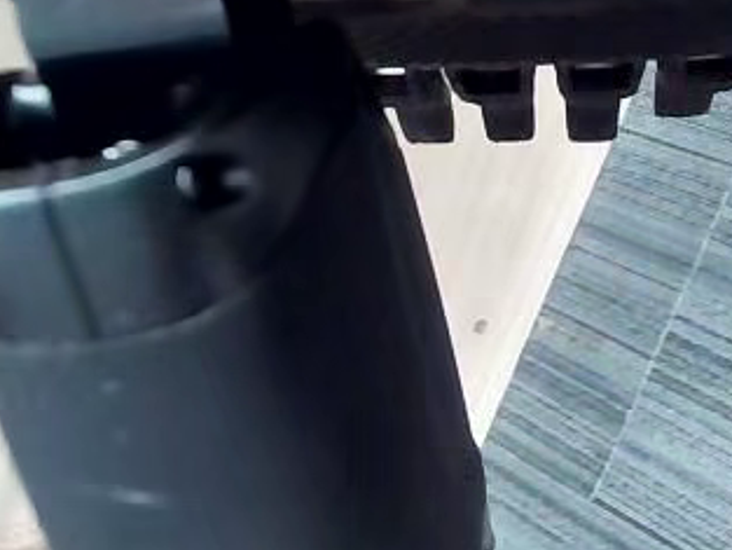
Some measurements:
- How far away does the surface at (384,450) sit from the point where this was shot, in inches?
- The depth is 2.7 inches.
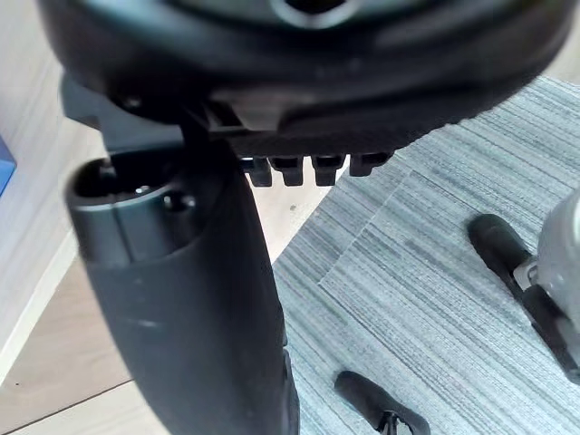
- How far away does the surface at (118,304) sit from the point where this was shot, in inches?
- The depth is 2.1 inches.
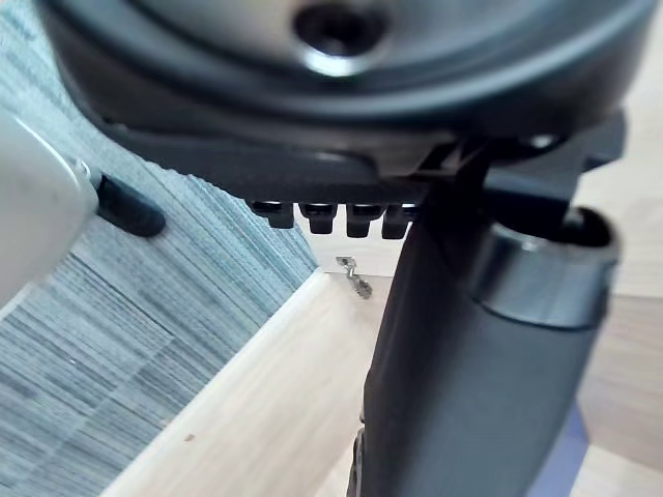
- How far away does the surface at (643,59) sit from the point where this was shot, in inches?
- The depth is 6.9 inches.
